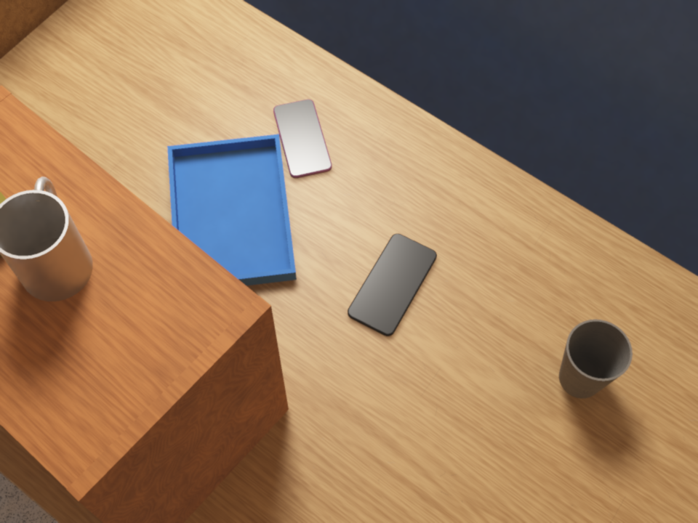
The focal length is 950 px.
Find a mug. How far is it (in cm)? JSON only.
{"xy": [35, 234], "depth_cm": 102.7}
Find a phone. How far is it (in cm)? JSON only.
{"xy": [392, 285], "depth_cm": 142.5}
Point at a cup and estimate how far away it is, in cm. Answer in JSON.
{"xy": [594, 357], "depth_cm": 136.1}
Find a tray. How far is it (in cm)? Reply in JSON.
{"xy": [235, 205], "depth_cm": 149.0}
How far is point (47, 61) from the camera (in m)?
1.618
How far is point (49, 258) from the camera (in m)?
0.939
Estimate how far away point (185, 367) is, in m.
0.985
